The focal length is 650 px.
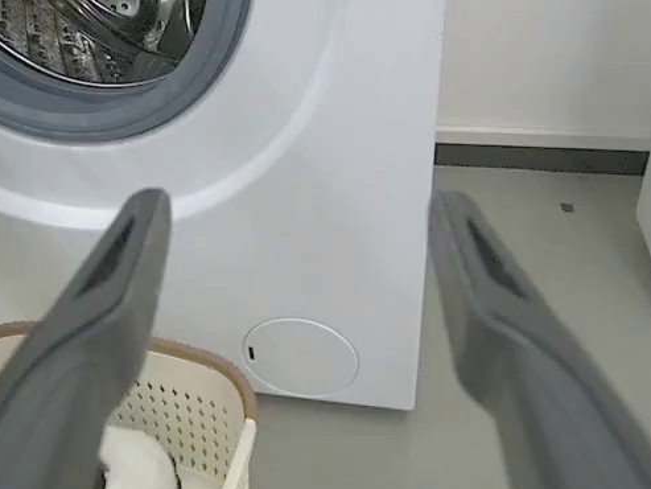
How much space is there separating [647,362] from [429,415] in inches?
10.20

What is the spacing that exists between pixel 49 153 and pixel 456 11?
2.037 feet

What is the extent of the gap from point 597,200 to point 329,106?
2.206ft

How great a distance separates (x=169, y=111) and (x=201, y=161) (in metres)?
0.050

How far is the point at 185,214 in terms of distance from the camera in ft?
1.803

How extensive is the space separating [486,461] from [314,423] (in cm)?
17.2

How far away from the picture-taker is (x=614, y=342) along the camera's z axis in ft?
2.568

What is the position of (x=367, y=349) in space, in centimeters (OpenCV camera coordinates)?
(3.8, 9.6, 62.4)

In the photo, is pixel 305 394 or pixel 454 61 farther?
pixel 454 61

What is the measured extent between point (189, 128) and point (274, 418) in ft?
1.093

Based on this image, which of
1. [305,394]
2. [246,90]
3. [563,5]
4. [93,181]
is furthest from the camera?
[563,5]

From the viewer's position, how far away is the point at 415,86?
44.9 centimetres

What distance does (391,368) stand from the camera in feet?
2.089

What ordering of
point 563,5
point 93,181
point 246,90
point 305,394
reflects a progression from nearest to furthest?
point 246,90
point 93,181
point 305,394
point 563,5

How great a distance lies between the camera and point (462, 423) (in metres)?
0.697

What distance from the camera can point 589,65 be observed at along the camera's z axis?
0.939 metres

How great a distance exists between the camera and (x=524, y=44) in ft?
3.064

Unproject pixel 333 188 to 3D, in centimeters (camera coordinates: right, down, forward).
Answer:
(0.6, -4.5, 51.4)

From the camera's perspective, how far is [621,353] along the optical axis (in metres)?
0.769

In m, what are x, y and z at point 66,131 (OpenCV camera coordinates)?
(-0.224, -0.097, 0.541)

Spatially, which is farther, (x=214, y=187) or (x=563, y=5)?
(x=563, y=5)

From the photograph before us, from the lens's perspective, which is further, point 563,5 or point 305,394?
point 563,5

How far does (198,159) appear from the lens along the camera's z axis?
53.4 centimetres
